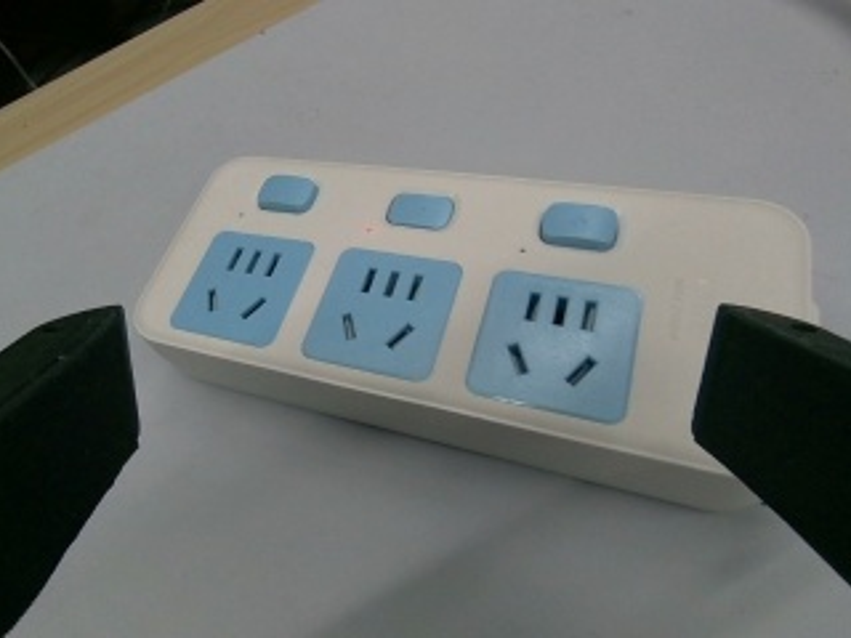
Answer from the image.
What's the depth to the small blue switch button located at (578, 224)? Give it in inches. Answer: 6 inches
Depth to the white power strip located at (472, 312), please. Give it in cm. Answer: 14 centimeters
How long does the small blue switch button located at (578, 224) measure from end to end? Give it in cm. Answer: 2 centimeters
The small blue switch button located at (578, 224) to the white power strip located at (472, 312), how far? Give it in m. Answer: 0.03 meters
